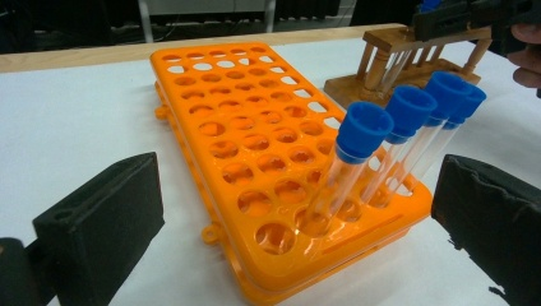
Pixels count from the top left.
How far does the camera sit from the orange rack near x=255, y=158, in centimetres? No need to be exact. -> About 17 centimetres from the camera.
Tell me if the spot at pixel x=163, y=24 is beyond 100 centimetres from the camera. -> yes
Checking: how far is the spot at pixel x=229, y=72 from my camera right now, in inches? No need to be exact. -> 10 inches from the camera.
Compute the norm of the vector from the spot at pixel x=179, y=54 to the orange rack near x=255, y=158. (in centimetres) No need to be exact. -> That's roughly 16 centimetres.
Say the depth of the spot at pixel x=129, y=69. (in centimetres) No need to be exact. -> Looks like 33 centimetres.
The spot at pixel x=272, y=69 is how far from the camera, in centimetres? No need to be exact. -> Approximately 27 centimetres.
